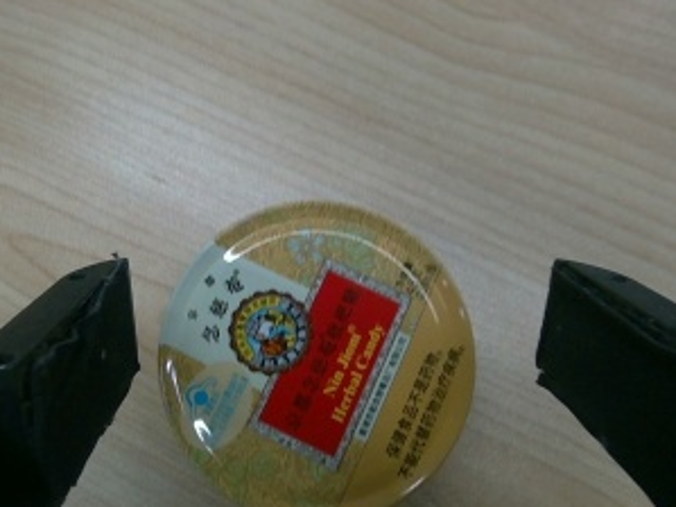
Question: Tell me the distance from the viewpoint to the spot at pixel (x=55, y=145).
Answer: Approximately 13.7 centimeters

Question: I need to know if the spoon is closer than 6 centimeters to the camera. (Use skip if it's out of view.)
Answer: skip

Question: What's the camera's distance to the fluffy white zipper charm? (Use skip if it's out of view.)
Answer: skip

